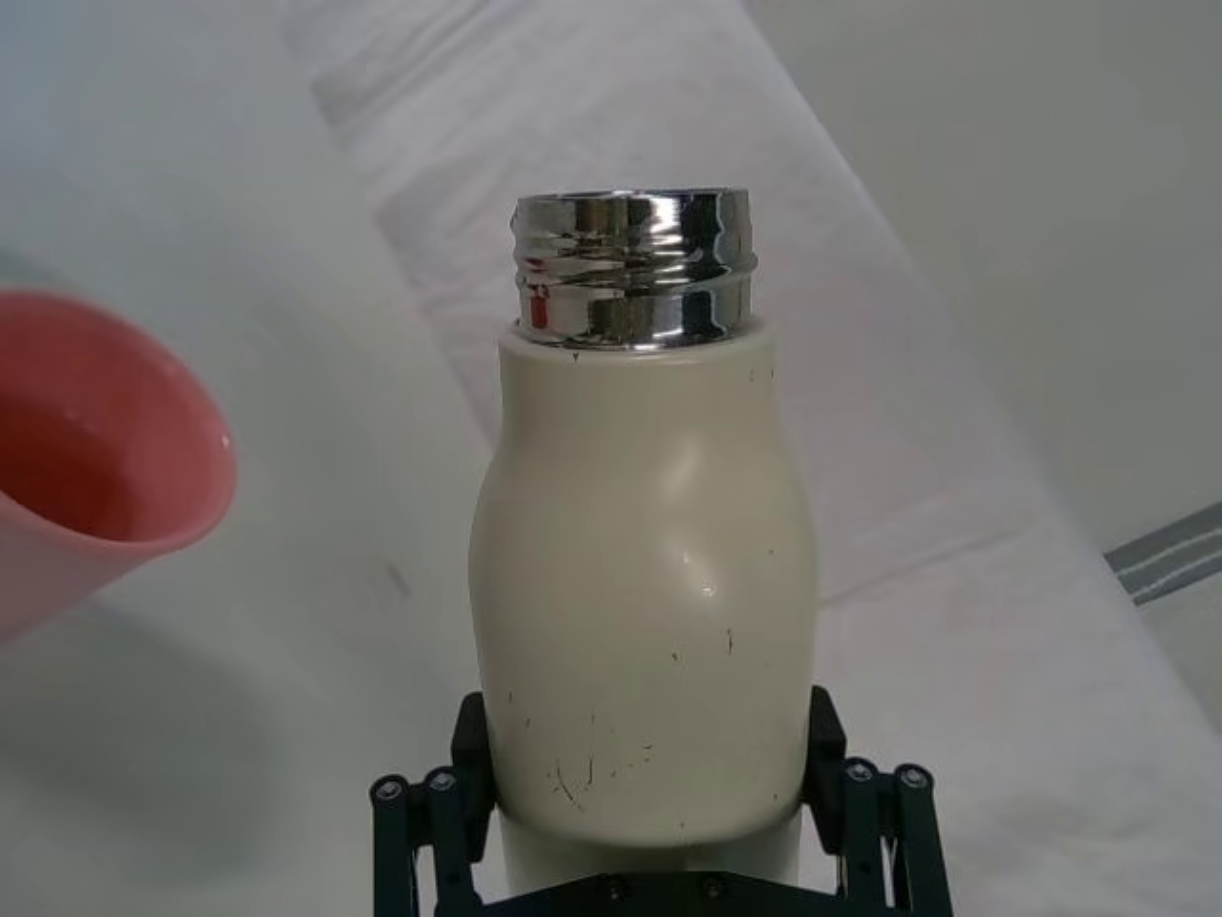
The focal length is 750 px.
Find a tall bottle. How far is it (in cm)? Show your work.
Location: (642, 543)
Edge pixels: (592, 193), (679, 850)
Size in the image = sqrt((679 - 592)^2 + (850 - 193)^2) = 663 px
Physical size: about 11.4 cm
Depth = focal length * physical size / size in the image = 750 * 11.4 / 663 = 12.9 cm
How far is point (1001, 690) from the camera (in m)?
0.475
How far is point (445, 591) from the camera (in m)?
0.391
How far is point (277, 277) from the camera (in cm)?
41.1
